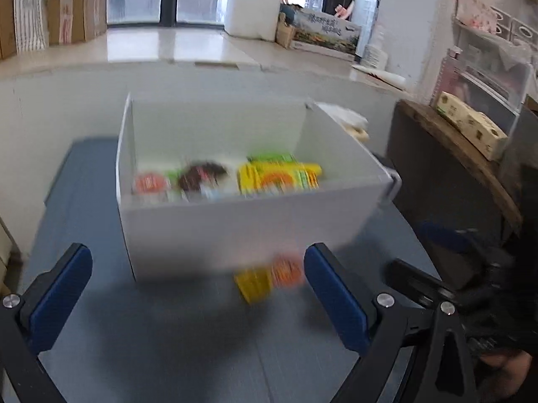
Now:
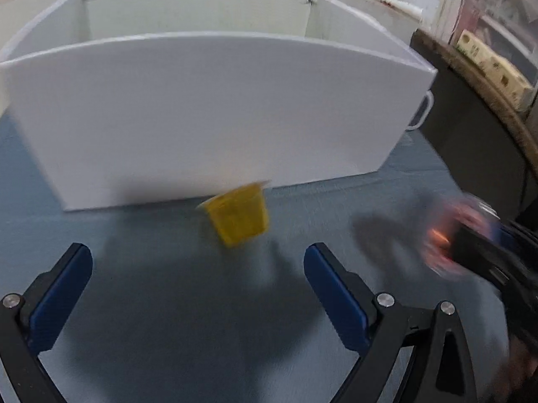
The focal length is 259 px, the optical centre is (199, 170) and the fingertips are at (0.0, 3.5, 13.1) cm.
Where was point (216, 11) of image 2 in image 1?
[232, 120]
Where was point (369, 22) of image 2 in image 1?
[352, 128]
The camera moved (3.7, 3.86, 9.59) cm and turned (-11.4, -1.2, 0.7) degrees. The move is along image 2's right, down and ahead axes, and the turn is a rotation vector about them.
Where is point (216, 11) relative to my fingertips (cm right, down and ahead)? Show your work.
Same point in image 1: (232, 120)
Lens distortion: too large to triangulate
Depth ≈ 26.3 cm
Right of the camera ≈ 2.0 cm
Down from the camera ≈ -18.6 cm
From the fingertips = (right, down, depth) - fingertips = (2.0, -18.6, 26.3) - (0.0, 3.5, 13.1) = (2.0, -22.1, 13.2) cm
Would the fingertips close on that exact spot? no
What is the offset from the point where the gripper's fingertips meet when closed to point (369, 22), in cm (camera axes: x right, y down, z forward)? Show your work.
Same point in image 1: (352, 128)
Lens distortion: too large to triangulate
Depth ≈ 18.2 cm
Right of the camera ≈ 16.7 cm
Down from the camera ≈ -14.5 cm
From the fingertips = (right, down, depth) - fingertips = (16.7, -14.5, 18.2) - (0.0, 3.5, 13.1) = (16.7, -18.0, 5.1) cm
Would the fingertips close on that exact spot? no
